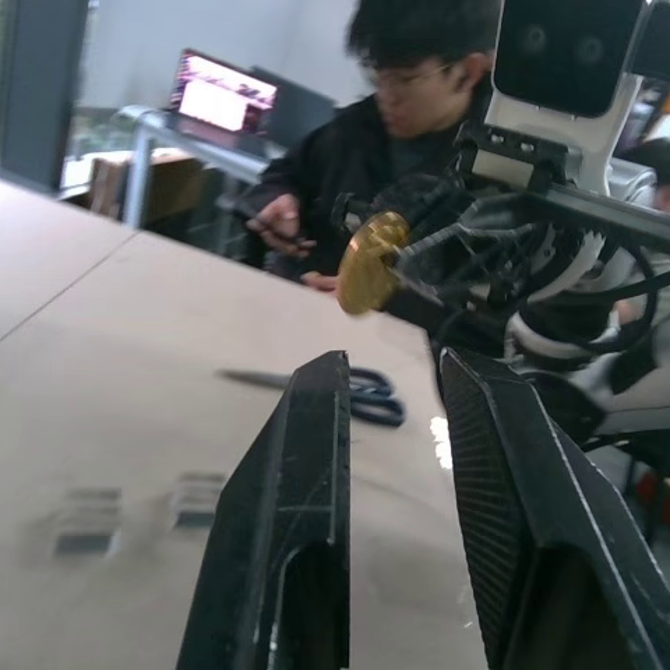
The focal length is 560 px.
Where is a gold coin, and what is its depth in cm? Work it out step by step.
Position in the image: (367, 282)
Edge pixels: (361, 313), (381, 213)
Apparent size = √((381 - 361)² + (313 - 213)²) = 102 px
Actual size ≈ 3.1 cm
Depth = focal length × actual size / apparent size = 560 × 3.1 / 102 = 17.0 cm
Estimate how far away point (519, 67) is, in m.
0.170
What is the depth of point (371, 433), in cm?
48.6
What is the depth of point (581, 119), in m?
0.173
